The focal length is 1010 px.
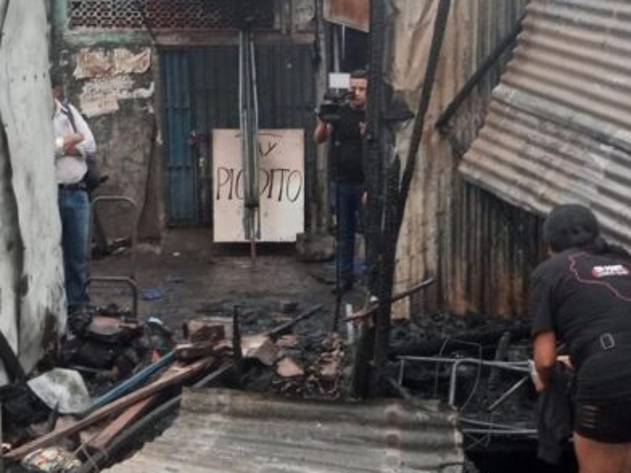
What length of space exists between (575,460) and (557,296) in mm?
1476

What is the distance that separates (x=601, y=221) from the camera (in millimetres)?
5313

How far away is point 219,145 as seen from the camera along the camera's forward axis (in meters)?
12.6

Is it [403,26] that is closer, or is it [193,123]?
[403,26]

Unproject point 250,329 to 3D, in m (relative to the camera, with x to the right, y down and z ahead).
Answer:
(-0.56, 0.80, 8.74)

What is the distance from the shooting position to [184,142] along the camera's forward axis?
12780 mm

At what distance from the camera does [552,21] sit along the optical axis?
20.0 ft

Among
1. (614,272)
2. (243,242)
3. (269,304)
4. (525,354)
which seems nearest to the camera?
(614,272)

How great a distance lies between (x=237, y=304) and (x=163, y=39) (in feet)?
13.9

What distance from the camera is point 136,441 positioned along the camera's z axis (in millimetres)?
5778

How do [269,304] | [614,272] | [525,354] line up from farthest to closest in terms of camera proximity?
1. [269,304]
2. [525,354]
3. [614,272]

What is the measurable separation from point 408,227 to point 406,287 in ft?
1.38

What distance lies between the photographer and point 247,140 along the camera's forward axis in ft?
40.5

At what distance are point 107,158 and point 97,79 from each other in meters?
0.98

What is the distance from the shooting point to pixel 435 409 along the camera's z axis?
5.07m

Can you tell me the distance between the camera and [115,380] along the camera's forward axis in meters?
7.15

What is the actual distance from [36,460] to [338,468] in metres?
1.85

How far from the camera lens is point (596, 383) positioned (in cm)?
419

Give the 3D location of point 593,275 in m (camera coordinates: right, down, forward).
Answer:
(1.21, 0.17, 4.33)

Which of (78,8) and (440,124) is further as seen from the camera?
(78,8)

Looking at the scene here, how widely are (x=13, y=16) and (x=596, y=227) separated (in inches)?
167

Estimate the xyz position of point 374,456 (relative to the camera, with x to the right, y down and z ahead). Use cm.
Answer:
(29, 108, 497)

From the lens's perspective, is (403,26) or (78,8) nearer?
(403,26)
